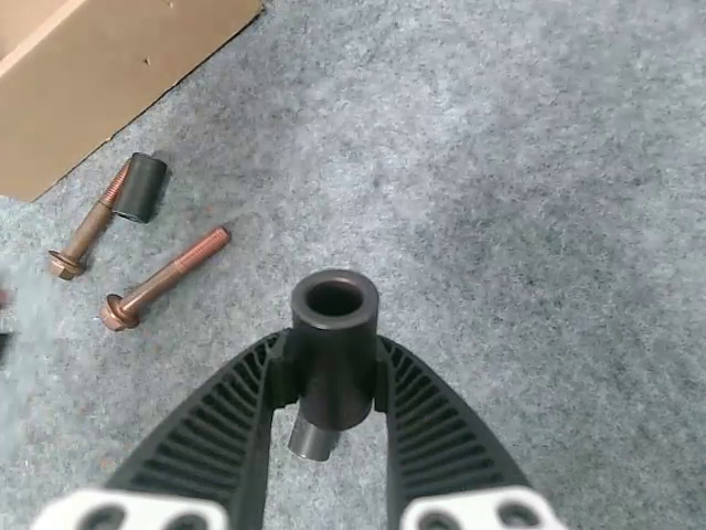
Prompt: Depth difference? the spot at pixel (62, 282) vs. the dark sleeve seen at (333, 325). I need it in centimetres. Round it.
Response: About 17 cm.

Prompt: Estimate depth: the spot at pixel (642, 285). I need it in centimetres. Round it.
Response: About 19 cm.

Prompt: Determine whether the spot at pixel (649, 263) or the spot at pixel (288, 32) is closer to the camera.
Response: The spot at pixel (649, 263).

